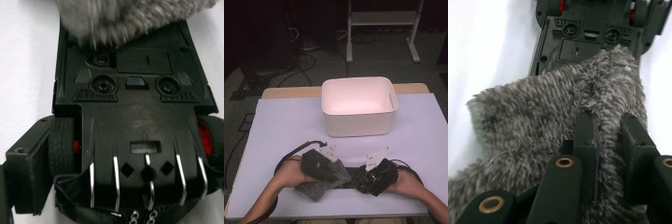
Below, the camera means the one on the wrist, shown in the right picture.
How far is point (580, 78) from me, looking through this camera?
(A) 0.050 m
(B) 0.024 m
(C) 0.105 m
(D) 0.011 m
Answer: C
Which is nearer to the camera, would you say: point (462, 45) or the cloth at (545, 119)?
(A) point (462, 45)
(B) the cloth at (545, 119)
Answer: B
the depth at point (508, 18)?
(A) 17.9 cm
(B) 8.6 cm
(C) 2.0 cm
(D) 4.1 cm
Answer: A
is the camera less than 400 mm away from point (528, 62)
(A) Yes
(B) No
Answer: A
